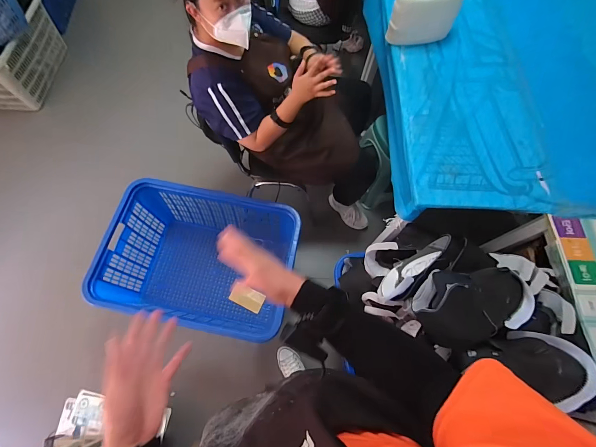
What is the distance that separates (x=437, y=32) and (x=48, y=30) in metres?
2.482

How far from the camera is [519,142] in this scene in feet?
3.556

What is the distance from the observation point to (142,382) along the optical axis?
1.323 ft

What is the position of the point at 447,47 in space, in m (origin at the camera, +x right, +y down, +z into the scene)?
(0.616, -0.732, 1.247)

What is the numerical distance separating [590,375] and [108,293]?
1550mm

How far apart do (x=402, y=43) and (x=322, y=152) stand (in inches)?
21.30

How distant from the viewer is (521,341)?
692mm

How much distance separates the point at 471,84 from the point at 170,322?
133.5cm

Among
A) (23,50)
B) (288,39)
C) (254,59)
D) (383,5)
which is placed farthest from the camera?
(23,50)

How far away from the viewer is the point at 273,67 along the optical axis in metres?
1.051

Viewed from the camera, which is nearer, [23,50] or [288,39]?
[288,39]

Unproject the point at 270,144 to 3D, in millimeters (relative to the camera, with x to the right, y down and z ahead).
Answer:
(-105, -291, 1071)

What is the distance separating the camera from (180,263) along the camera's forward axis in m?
1.608

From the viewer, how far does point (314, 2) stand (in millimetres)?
1640

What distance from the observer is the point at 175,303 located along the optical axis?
1.519 metres

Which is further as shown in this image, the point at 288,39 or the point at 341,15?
the point at 341,15

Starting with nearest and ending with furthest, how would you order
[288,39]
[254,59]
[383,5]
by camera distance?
1. [254,59]
2. [288,39]
3. [383,5]

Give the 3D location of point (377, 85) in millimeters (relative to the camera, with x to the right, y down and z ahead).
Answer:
(419, -741, 1592)

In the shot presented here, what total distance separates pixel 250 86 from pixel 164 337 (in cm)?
83.4

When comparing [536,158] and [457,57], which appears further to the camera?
[457,57]

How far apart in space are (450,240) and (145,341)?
807mm

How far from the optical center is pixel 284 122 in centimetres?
102.2

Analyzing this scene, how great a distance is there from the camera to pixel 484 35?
4.261 ft
